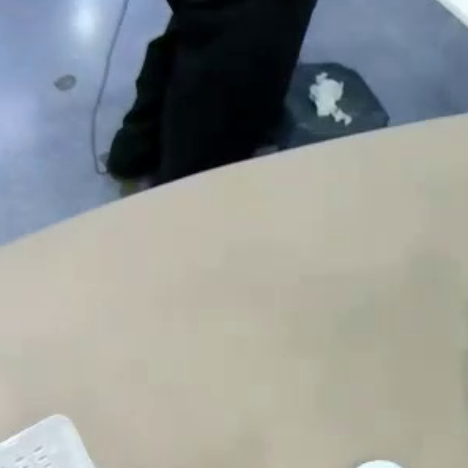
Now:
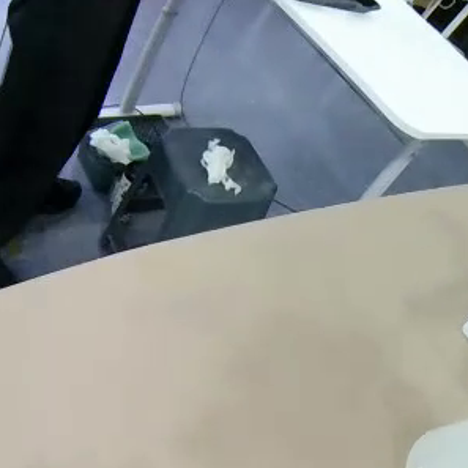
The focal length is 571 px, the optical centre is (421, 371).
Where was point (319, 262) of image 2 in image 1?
[398, 176]
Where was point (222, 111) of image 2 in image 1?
[338, 49]
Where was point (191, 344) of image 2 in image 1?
[258, 256]
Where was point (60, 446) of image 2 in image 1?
[123, 351]
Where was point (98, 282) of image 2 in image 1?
[169, 204]
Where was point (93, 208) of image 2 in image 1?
hidden
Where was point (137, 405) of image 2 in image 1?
[201, 313]
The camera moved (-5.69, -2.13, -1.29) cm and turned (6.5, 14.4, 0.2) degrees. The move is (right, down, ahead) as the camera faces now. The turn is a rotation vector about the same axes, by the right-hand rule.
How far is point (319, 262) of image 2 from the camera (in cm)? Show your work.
Match in image 1: (398, 176)
Lens distortion: too large to triangulate
Depth by eye ≈ 52.8 cm
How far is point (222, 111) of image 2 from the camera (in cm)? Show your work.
Match in image 1: (338, 49)
Lens distortion: too large to triangulate
Depth by eye ≈ 201.0 cm
